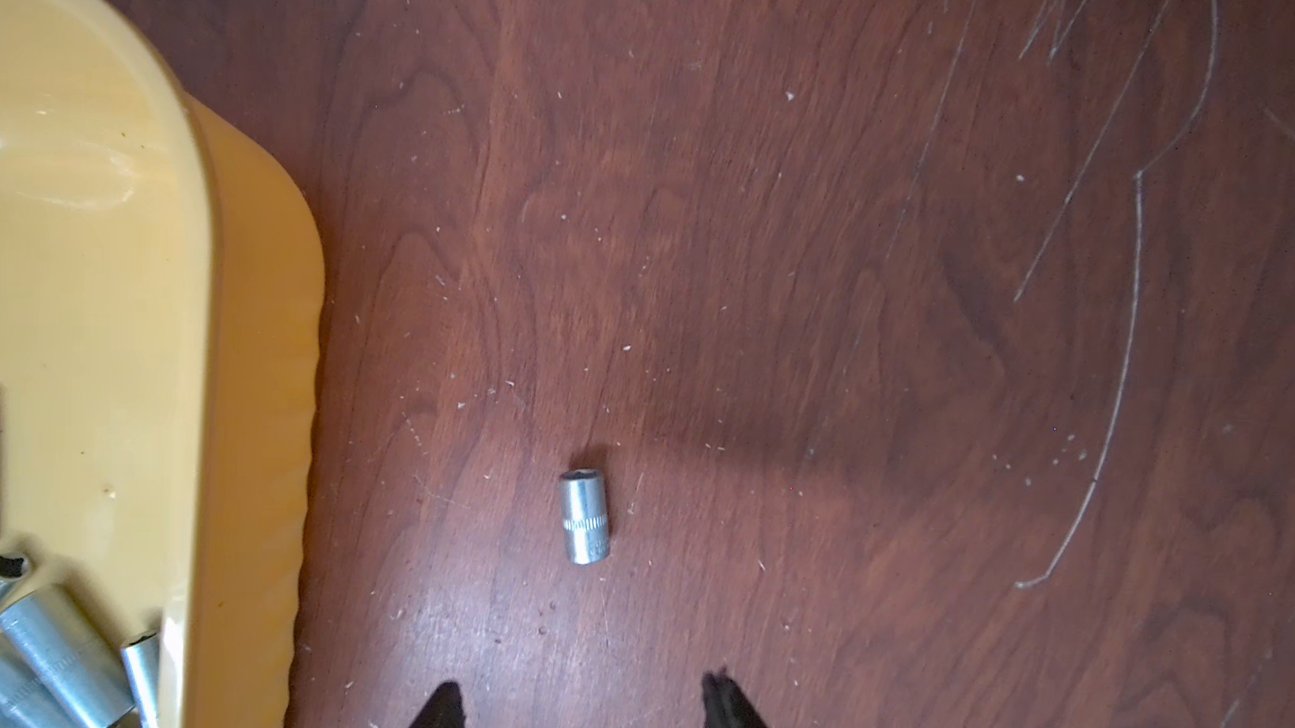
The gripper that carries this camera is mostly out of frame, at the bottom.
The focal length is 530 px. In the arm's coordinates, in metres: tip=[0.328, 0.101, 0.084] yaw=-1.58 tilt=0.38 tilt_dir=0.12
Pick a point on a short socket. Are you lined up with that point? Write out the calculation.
Short socket: at (581, 487)
Going straight down, the gripper lands at: (610, 564)
Offset right in the picture ≈ -0.008 m
Offset up in the picture ≈ 0.025 m
Picture right, in the arm's axes = (cos(yaw), sin(yaw)) = (cos(-1.58), sin(-1.58)) = (-0.009, -1.000)
Picture up, in the arm's axes = (-sin(yaw), cos(yaw)) = (1.000, -0.009)
Move = offset right × picture right + offset up × picture up = -0.008 × (-0.009, -1.000) + 0.025 × (1.000, -0.009) = (0.025, 0.008) m
Target = tip + move = (0.328, 0.101) + (0.025, 0.008) = (0.353, 0.109) m
Distance to move = √(0.025² + 0.008²) = 0.026 m
Lined up (within 0.02 m)? 0.026 ≥ 0.02, so no
